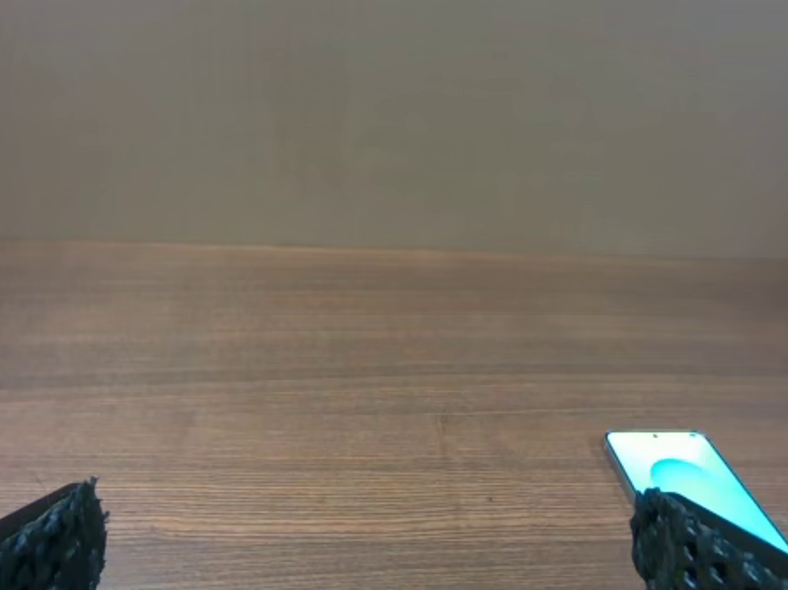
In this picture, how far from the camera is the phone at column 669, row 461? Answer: 35.1 centimeters
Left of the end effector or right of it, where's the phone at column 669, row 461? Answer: right
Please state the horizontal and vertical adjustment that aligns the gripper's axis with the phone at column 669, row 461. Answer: 18.0 centimeters right, 16.3 centimeters down
